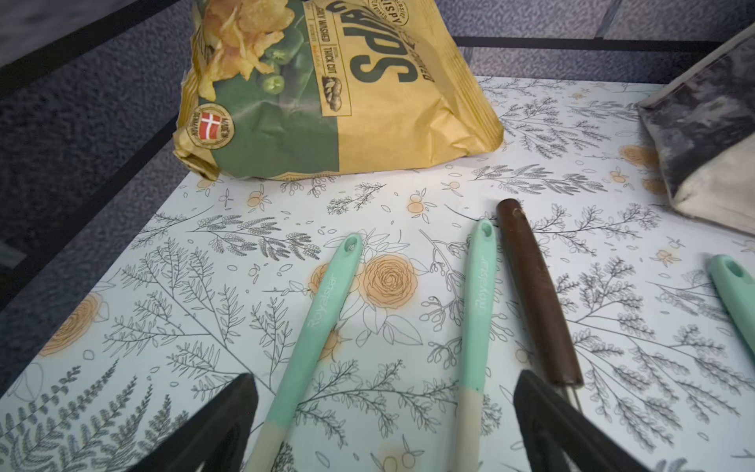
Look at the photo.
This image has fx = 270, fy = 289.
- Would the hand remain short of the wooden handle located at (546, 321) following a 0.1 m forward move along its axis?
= No
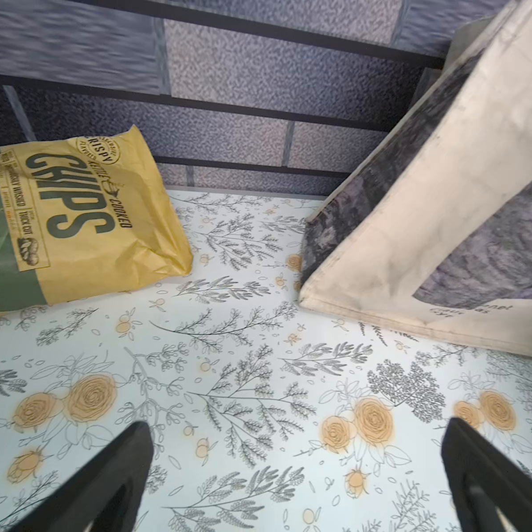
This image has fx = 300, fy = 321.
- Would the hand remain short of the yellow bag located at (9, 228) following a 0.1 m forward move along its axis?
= Yes
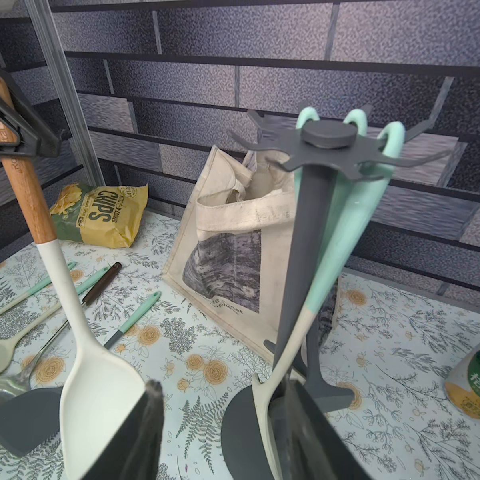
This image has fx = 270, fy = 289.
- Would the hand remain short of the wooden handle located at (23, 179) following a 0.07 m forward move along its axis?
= Yes
